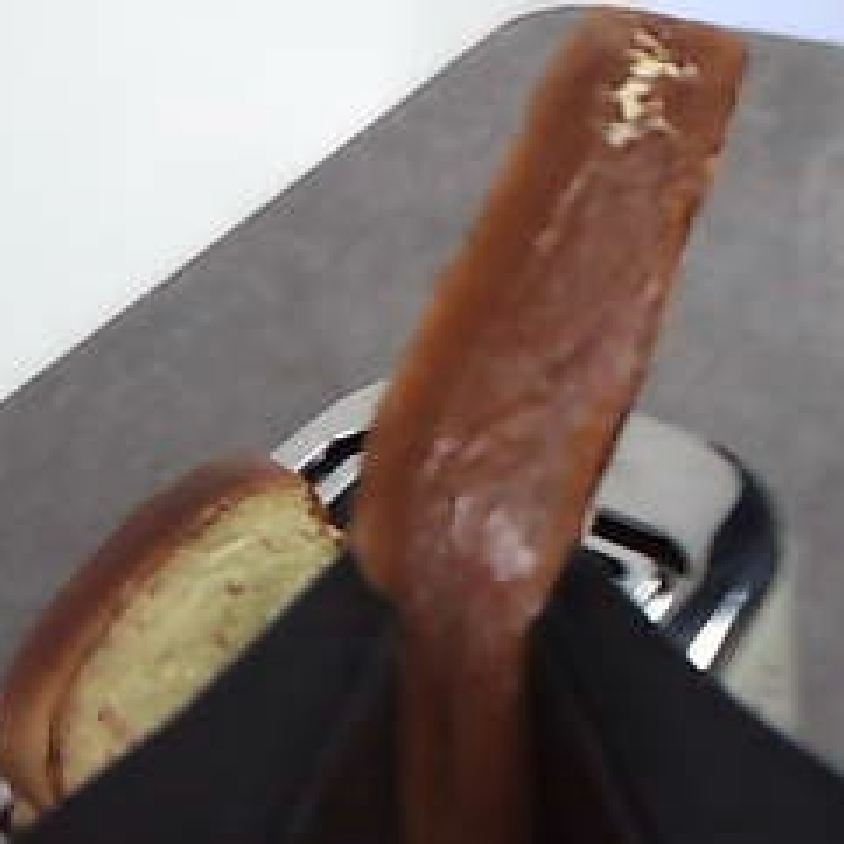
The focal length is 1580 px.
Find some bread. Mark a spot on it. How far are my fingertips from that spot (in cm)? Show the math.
Where the fingertips would meet: at (459, 567), depth ≈ 13.3 cm
Bread: at (537, 425), depth ≈ 11.0 cm
Ahead = object depth - fingertip depth = 11.0 - 13.3 = -2.3 cm
Right of the fingertips ≈ 0.5 cm
Down from the fingertips ≈ -1.4 cm
Distance = √(ahead² + right² + down²) = √((-2.3)² + 0.5² + (-1.4)²) = 2.7 cm
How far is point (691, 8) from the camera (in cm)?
134.8
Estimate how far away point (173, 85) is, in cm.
89.0
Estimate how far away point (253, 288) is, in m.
0.892
